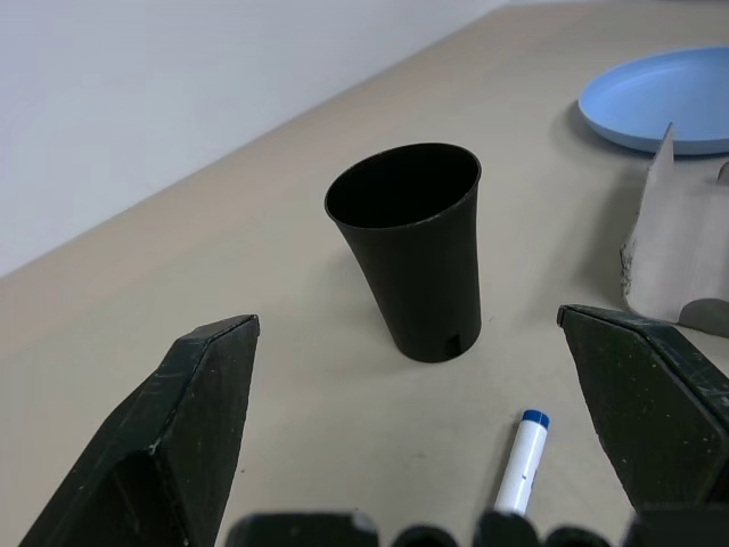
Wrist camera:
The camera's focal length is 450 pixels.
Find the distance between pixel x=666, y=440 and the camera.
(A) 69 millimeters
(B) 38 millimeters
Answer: (A) 69 millimeters
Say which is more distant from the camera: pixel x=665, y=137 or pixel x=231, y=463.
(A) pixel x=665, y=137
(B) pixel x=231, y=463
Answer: (A) pixel x=665, y=137
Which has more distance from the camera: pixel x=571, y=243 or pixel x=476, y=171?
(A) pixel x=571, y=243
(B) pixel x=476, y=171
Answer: (A) pixel x=571, y=243
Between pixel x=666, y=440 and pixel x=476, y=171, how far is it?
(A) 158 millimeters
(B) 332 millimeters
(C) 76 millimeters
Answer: (A) 158 millimeters
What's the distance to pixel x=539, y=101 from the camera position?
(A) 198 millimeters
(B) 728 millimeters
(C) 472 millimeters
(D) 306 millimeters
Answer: (C) 472 millimeters
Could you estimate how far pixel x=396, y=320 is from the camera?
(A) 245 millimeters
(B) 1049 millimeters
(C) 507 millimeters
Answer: (A) 245 millimeters
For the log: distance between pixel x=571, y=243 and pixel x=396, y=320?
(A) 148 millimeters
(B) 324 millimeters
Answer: (A) 148 millimeters
